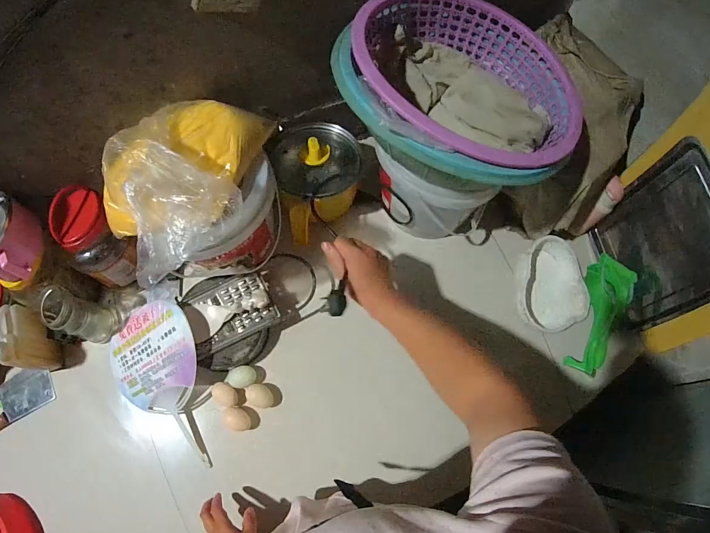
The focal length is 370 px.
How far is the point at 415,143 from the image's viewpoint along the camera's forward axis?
378mm

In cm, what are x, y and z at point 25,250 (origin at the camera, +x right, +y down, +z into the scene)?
(-55.8, -3.7, 44.5)

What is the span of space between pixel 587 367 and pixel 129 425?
2.911 ft

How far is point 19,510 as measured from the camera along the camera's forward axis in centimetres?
40.5

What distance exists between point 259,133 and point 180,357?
1.247ft

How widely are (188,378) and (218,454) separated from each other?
15.3cm

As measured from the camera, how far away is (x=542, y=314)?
0.648m

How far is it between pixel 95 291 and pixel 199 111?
437 mm

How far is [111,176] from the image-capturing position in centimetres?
39.0

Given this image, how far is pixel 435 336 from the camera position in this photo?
0.415 m

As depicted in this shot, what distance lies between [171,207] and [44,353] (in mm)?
465

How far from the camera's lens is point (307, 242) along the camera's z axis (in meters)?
0.651

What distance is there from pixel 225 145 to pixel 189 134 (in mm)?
58

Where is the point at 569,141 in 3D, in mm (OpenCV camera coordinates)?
(279, -157, 391)

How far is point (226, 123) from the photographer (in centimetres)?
46.4

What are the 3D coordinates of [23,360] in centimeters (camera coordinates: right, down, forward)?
(-60.7, 17.1, 46.0)

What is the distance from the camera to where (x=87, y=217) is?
1.555 feet

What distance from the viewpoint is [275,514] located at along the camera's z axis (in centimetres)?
49.7
